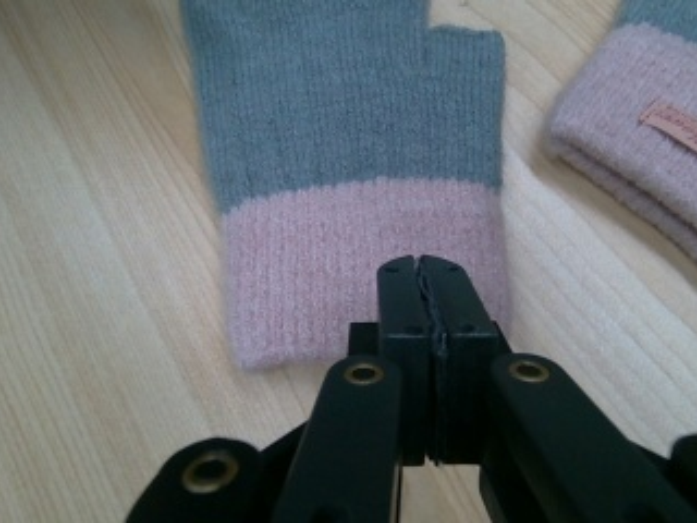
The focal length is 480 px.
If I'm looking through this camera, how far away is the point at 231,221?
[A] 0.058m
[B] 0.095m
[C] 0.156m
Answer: [C]
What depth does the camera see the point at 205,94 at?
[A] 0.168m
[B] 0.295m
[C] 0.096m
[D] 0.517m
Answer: [A]
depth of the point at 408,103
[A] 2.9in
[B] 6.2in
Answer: [B]
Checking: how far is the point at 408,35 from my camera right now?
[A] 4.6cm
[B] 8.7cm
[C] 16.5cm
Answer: [C]
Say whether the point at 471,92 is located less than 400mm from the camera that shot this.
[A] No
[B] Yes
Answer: [B]
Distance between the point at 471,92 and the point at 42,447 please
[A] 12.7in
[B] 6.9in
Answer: [B]
